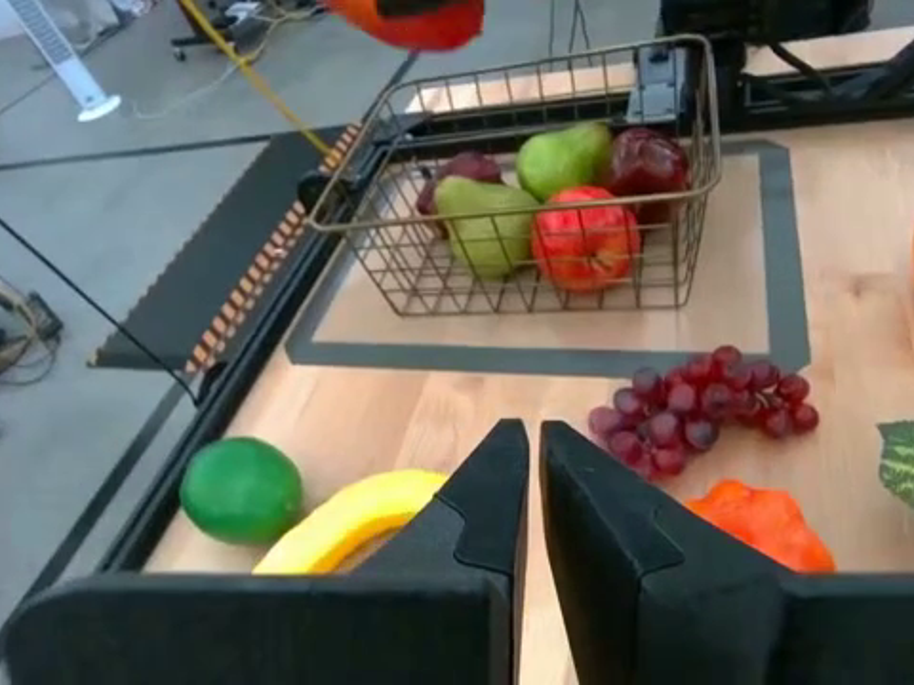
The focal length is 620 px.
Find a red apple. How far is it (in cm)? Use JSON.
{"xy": [585, 238], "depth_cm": 43.5}
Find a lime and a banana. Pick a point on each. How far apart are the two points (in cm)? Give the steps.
Lime: at (242, 491), depth ≈ 37.7 cm
Banana: at (374, 505), depth ≈ 37.6 cm
Gap across the image ≈ 8.1 cm
Depth gap = 37.7 − 37.6 = 0.1 cm
Total distance = √(gap across the image² + depth gap²) = √(8.1² + 0.1²) = 8.1 cm
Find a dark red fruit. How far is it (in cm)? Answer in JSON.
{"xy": [793, 387], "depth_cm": 36.4}
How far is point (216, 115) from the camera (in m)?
3.436
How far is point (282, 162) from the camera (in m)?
2.788
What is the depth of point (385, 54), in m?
3.384
